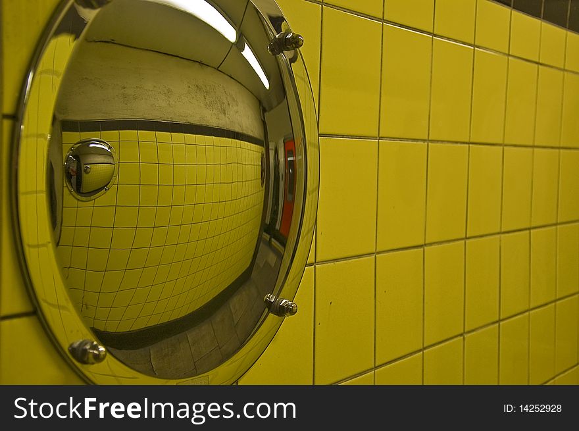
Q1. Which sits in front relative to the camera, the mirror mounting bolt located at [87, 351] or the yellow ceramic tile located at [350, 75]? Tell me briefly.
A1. Closer: the mirror mounting bolt

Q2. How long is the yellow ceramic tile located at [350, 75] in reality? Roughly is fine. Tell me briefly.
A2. close to 6 in

